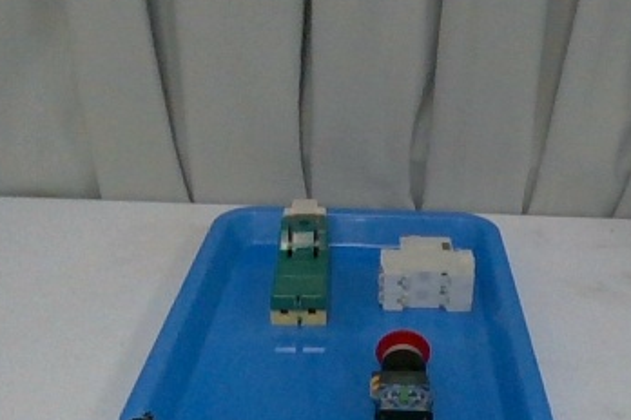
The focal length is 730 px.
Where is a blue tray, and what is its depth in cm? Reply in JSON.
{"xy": [243, 390], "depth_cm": 50.8}
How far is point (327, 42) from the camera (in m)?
0.652
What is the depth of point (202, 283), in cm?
57.0
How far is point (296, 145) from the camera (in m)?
0.716
